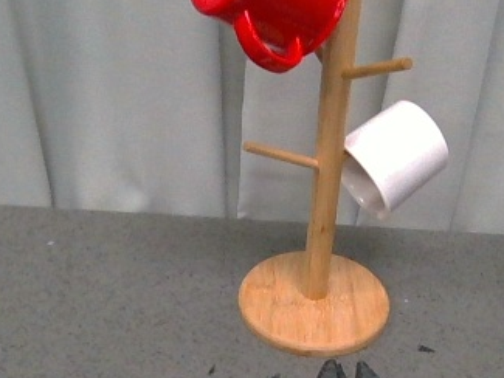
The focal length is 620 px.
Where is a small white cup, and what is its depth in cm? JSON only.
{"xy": [399, 147], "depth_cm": 45.6}
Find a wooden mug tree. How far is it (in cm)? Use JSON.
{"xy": [314, 302], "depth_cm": 53.2}
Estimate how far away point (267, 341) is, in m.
0.50
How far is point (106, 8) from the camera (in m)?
0.54
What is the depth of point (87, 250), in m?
0.60
